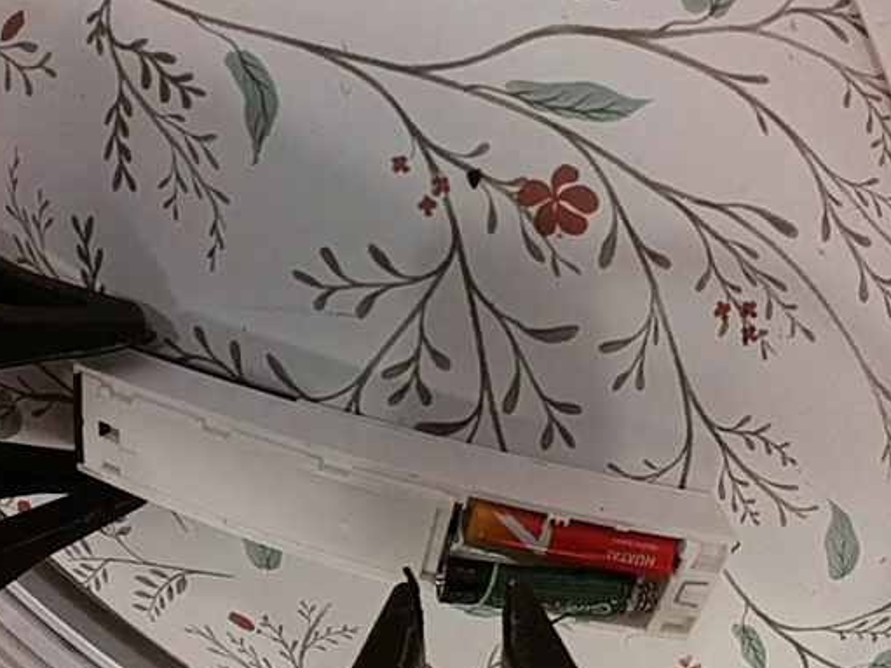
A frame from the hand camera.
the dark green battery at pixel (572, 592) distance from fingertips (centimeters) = 2.7
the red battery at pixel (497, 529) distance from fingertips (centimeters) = 1.9
